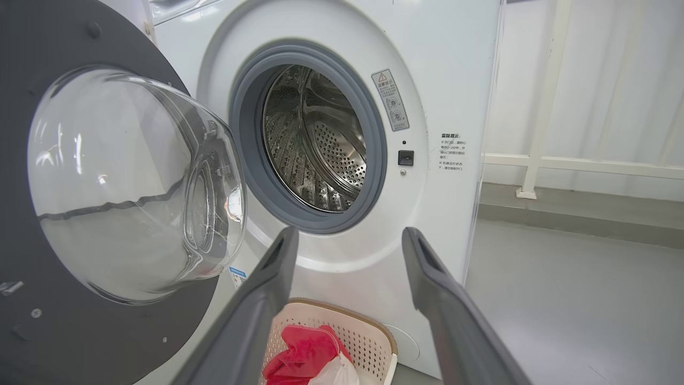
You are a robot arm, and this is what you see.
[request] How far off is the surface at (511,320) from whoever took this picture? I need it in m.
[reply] Maybe 0.603m.
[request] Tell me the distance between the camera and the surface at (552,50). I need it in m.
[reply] 0.783m.
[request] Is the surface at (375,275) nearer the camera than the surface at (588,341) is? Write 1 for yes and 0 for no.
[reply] 1
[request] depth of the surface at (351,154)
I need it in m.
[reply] Looks like 0.737m.
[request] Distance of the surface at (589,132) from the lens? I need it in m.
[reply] It's 0.890m away.
